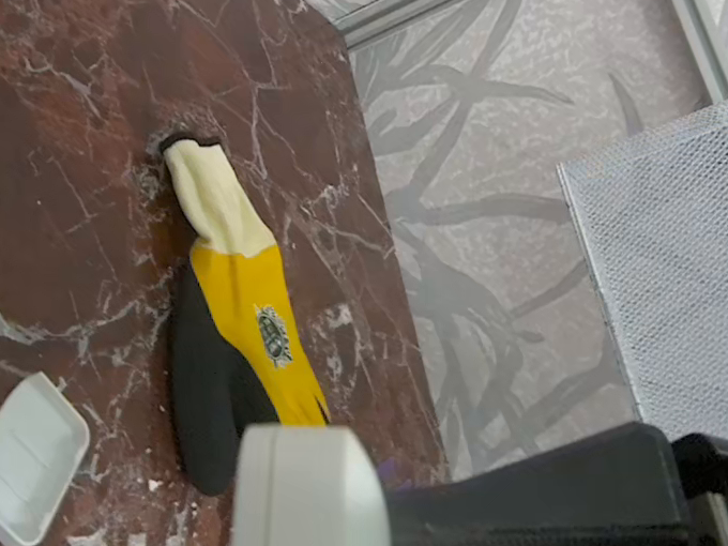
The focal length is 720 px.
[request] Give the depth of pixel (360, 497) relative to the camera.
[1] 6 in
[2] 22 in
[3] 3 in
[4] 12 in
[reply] 3
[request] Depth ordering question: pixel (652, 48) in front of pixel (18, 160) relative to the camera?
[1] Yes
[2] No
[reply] 2
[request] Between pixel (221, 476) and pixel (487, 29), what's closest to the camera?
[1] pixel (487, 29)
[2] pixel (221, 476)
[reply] 2
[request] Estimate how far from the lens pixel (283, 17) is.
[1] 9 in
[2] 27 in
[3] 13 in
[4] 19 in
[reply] 2
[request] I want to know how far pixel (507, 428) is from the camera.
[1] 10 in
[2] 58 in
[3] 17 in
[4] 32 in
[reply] 4
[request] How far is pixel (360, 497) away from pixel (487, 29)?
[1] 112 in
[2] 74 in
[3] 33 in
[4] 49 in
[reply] 3
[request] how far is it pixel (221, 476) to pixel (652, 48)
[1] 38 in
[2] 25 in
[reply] 2
